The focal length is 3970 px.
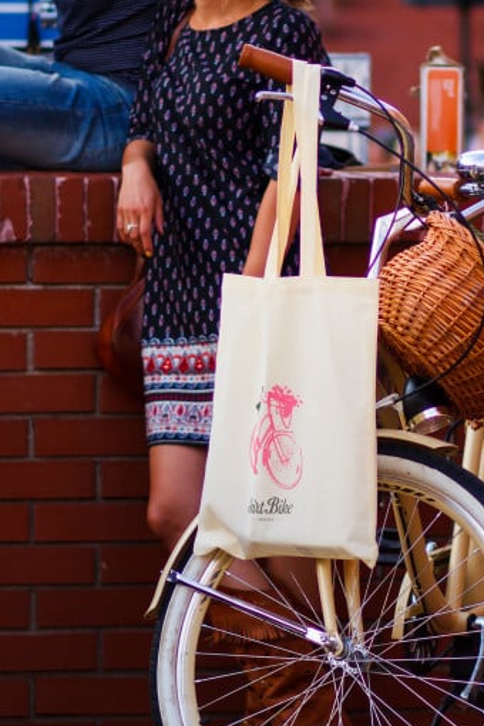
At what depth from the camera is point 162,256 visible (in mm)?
8631

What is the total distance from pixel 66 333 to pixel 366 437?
7.68ft

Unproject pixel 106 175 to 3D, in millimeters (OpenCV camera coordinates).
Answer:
(-316, -434, 9213)

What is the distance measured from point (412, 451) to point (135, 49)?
2564 mm

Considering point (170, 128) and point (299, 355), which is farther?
point (170, 128)

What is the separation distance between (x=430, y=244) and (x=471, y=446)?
3.08ft

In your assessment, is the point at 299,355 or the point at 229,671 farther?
the point at 229,671

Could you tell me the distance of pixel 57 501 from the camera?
9.28m

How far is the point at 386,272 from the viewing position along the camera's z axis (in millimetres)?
7395

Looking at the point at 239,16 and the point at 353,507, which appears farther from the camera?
the point at 239,16

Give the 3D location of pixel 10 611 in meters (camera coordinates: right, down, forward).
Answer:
(-0.54, 0.58, 9.28)

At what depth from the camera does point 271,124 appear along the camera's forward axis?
8332 mm

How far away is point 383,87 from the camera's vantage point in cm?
3462

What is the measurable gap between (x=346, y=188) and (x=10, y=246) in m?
0.79

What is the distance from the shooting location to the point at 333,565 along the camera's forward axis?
733 centimetres

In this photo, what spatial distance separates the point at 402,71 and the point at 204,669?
27.9 metres

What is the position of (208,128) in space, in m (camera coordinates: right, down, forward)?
(-0.07, -0.50, 8.44)

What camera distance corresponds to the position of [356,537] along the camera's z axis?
6984mm

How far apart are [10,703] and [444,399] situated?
2.12 meters

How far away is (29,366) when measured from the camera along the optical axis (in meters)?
9.24

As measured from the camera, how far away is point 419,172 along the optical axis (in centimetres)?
765
